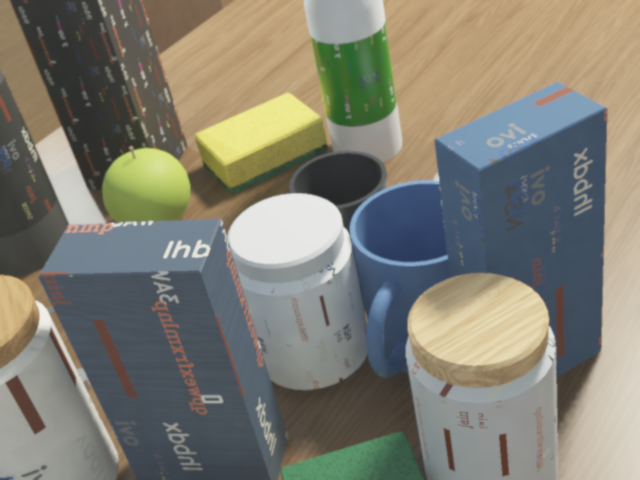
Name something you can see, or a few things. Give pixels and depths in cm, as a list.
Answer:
- jar (301, 289): 52.5 cm
- box (533, 207): 46.8 cm

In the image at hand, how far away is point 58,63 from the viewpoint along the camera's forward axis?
2.398 ft

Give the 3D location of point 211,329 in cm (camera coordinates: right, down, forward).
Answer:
(-5.3, 4.4, 44.6)

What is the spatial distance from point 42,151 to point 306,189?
1.201ft

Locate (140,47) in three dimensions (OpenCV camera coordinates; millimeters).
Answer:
(-147, -158, 752)

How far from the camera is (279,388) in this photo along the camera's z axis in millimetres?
589

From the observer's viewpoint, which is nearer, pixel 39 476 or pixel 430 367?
pixel 430 367

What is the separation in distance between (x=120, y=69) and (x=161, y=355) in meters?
0.330

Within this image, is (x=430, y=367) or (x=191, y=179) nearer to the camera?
(x=430, y=367)

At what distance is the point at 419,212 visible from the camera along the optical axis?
593 mm

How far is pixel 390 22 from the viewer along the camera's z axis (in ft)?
3.171

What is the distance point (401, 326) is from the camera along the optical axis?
1.818 feet

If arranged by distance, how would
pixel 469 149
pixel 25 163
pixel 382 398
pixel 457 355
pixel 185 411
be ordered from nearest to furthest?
pixel 457 355 < pixel 469 149 < pixel 185 411 < pixel 382 398 < pixel 25 163

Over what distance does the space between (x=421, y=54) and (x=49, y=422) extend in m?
0.556

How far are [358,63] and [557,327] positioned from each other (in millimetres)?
279

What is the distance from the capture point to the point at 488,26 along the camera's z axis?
3.024ft

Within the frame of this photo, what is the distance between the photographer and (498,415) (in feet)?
1.396

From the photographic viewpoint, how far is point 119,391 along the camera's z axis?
489 mm
